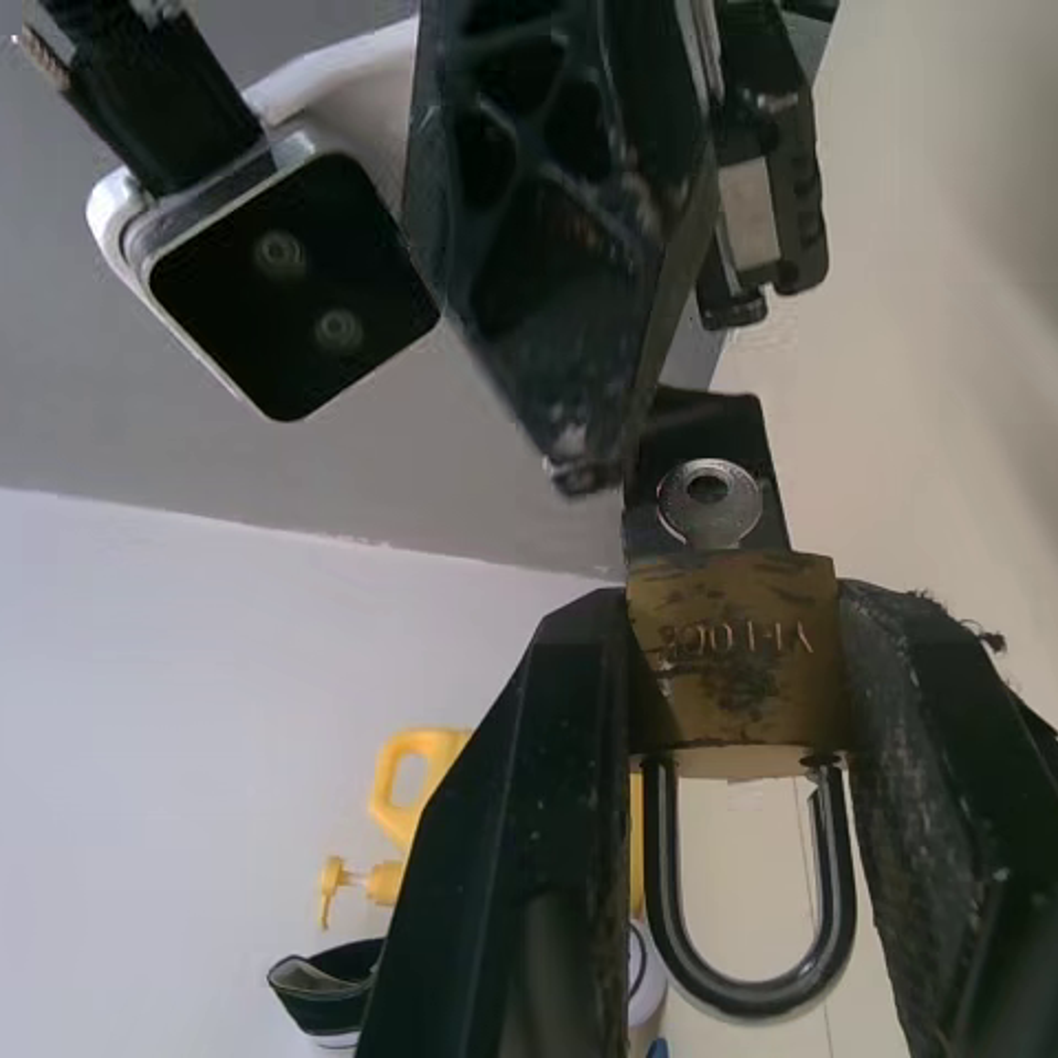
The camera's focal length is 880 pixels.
- How far from the camera would you say the small golden-brass padlock is? Roughly is fine.
- 4 inches.
- Confirm or deny: the small golden-brass padlock is wider than 1.4 inches. True or false?
- False.
